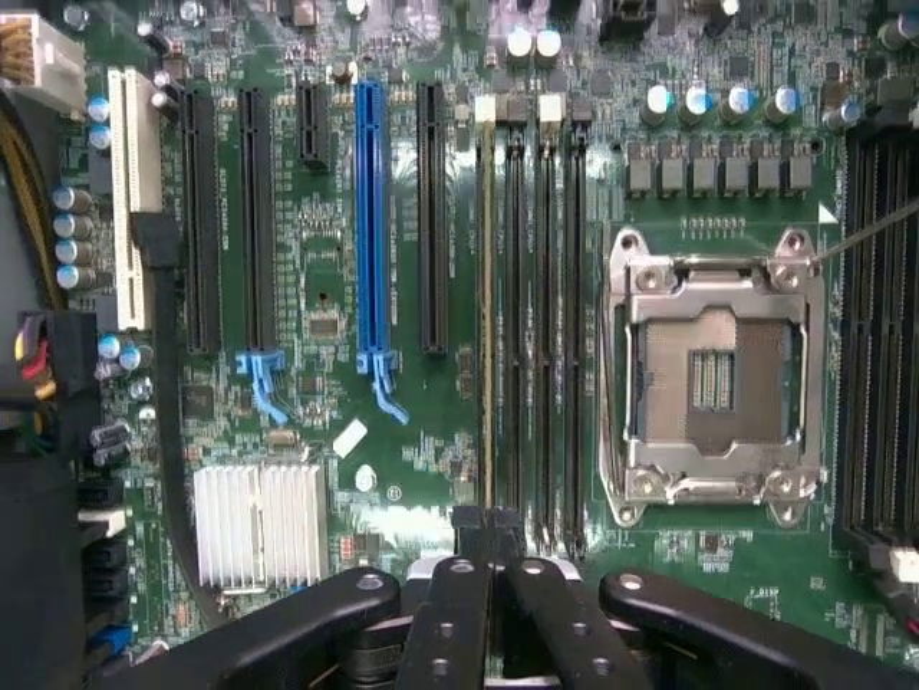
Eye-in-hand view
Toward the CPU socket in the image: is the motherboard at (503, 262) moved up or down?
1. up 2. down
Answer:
2. down
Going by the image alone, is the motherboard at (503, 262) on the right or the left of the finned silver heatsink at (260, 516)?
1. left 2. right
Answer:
2. right
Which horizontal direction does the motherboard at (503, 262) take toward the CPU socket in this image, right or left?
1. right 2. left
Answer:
1. right
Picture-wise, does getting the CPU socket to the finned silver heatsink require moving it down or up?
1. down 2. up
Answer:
1. down
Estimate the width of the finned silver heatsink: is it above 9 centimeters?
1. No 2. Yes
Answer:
1. No
